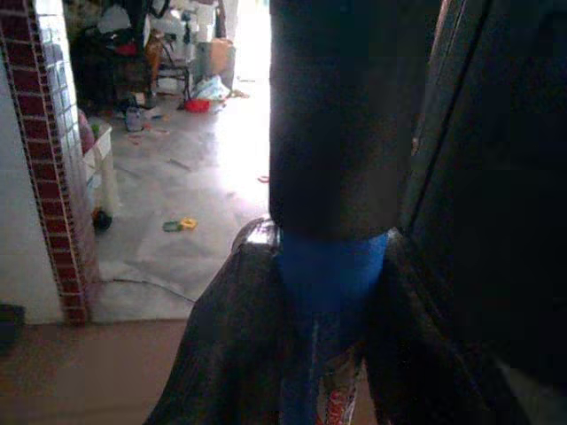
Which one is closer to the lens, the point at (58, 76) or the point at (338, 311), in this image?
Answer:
The point at (338, 311).
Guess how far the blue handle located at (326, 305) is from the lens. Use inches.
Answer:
Roughly 2.7 inches.
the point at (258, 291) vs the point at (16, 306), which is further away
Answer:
The point at (16, 306).
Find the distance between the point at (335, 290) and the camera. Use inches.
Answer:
Roughly 2.6 inches.
